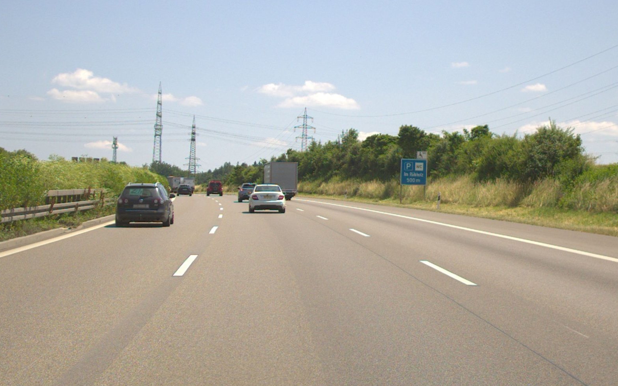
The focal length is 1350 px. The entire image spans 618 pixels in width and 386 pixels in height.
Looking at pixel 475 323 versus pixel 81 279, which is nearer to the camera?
pixel 475 323

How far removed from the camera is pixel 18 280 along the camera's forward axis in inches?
774

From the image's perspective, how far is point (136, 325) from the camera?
13.8m

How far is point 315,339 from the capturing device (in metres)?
12.7

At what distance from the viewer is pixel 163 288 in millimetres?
18435

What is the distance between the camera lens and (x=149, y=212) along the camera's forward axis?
42.2 metres

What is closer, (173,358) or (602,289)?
(173,358)

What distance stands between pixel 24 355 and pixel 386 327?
13.3ft

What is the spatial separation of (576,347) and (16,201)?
21436 mm

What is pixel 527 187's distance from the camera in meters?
73.0

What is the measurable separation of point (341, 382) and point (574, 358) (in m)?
2.46

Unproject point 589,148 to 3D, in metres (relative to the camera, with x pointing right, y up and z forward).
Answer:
(14.71, 2.31, 70.63)

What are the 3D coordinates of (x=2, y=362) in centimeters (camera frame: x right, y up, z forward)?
(-252, -138, 1101)

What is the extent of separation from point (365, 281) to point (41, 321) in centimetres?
710

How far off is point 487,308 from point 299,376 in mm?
6144

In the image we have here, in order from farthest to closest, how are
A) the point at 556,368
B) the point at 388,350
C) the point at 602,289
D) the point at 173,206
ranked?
1. the point at 173,206
2. the point at 602,289
3. the point at 388,350
4. the point at 556,368

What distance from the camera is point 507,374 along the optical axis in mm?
10669

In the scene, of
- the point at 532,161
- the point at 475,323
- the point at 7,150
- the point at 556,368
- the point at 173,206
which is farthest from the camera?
the point at 532,161

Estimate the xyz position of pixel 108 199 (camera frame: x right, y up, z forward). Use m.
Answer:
(-7.61, -0.24, 50.94)

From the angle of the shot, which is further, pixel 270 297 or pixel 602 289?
pixel 602 289

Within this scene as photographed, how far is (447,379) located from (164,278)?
1051 centimetres

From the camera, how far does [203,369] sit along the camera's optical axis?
10.7 meters

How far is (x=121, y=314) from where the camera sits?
15.0m
